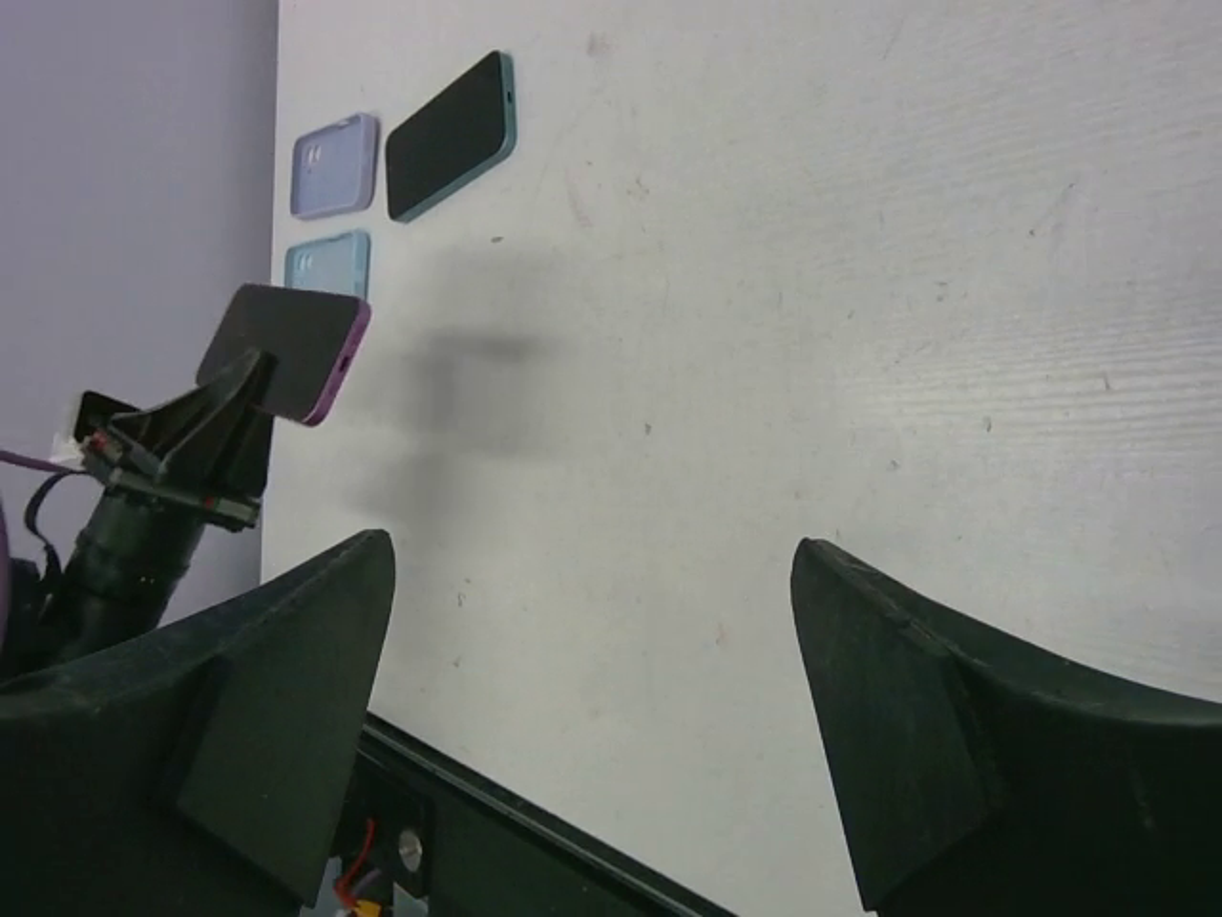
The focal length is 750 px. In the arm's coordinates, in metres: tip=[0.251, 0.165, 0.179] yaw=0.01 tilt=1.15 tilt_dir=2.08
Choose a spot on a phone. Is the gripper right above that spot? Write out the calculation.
Phone: pixel (464, 132)
Going straight down, the gripper lands at: (956, 530)
Error right in the picture ≈ -0.303 m
Error up in the picture ≈ 0.253 m
Picture right, in the arm's axes = (cos(yaw), sin(yaw)) = (cos(0.01), sin(0.01)) = (1.000, 0.010)
Picture up, in the arm's axes = (-sin(yaw), cos(yaw)) = (-0.010, 1.000)
Move = error right × picture right + error up × picture up = -0.303 × (1.000, 0.010) + 0.253 × (-0.010, 1.000) = (-0.306, 0.250) m
Goal = tip + move = (0.251, 0.165) + (-0.306, 0.250) = (-0.055, 0.415) m
Length of the move = √((-0.306)² + 0.250²) = 0.395 m
Lined up (within 0.02 m)? 0.395 ≥ 0.02, so no
